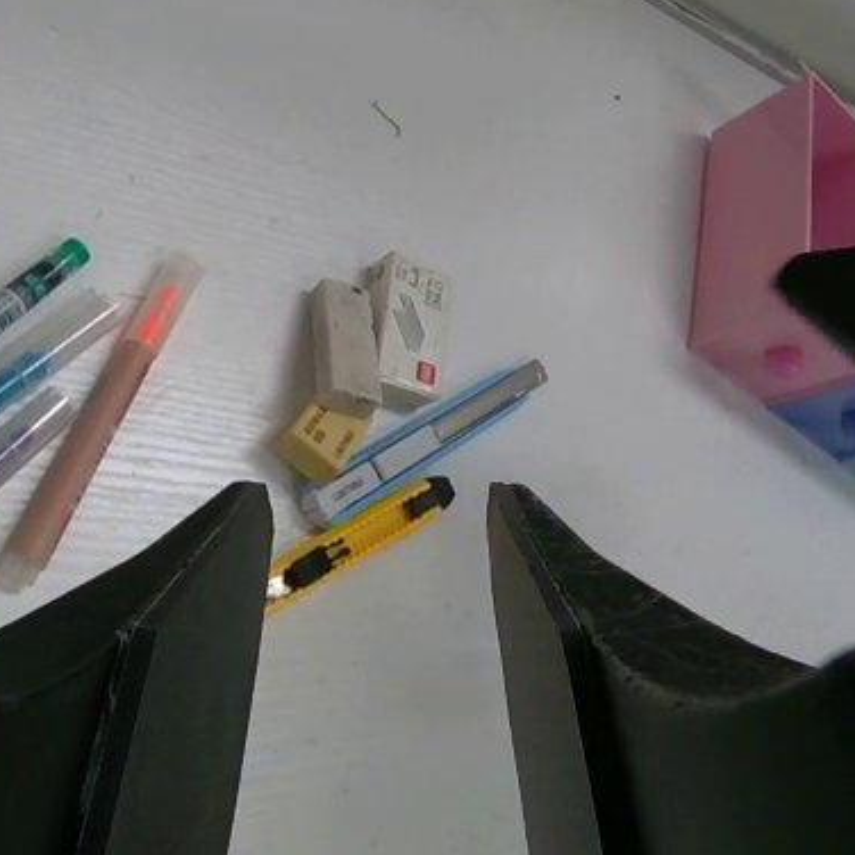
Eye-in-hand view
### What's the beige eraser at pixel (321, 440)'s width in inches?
0.9 inches

